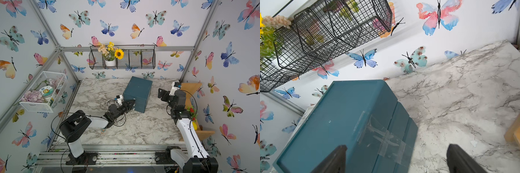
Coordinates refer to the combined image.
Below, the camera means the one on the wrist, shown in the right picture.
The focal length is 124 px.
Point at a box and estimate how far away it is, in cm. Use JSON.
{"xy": [334, 122], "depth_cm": 23.8}
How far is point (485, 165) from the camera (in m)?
0.27
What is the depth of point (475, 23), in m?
0.43
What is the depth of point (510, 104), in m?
0.32
